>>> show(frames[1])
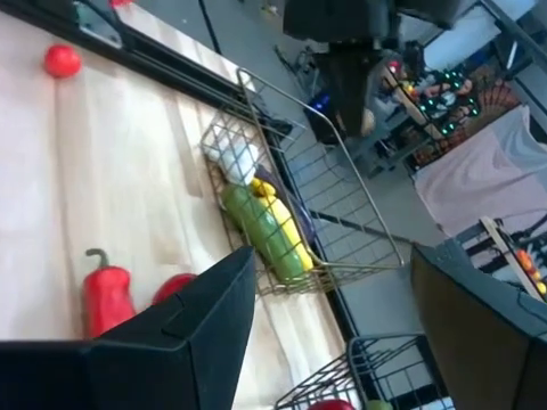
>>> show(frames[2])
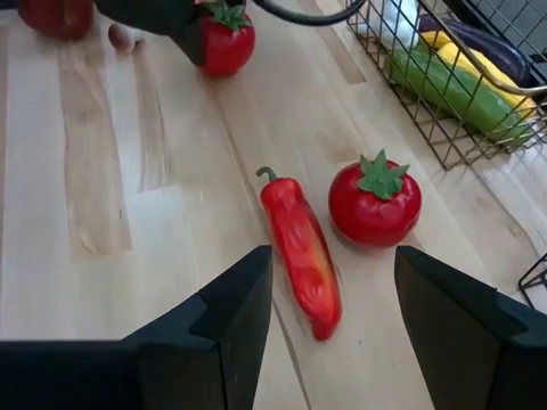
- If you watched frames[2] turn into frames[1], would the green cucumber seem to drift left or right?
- Left
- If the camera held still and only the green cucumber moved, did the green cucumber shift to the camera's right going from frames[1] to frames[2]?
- Yes
